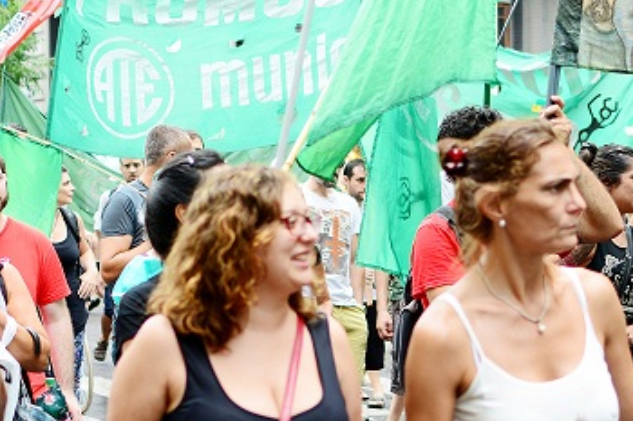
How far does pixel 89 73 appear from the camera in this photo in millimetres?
11265

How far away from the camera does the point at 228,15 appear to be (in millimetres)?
10506

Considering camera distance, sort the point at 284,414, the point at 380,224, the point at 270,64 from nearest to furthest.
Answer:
the point at 284,414, the point at 380,224, the point at 270,64

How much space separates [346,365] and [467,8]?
2101 millimetres

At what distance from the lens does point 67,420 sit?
6611 mm

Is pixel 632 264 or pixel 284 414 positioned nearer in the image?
pixel 284 414

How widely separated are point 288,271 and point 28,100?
1330 cm

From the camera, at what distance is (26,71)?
99.5 feet

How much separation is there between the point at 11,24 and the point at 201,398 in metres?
12.6

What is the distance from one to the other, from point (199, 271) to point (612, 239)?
3006 millimetres

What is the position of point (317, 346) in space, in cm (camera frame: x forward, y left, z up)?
(390, 0, -30)

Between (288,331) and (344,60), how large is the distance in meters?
1.77

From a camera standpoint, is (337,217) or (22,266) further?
(337,217)

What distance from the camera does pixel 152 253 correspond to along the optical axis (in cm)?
544

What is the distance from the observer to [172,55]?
10.8 m

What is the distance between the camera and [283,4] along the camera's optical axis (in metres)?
10.4

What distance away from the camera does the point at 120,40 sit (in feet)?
36.4

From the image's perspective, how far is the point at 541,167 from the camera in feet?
12.7

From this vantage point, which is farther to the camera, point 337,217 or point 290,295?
point 337,217

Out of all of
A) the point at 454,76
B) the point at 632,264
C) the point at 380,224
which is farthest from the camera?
the point at 380,224

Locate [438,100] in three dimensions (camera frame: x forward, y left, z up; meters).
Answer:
(9.76, -0.68, 0.62)

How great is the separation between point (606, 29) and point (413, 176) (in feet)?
7.88

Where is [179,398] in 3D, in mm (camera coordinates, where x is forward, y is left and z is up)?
(3706, 288, -398)
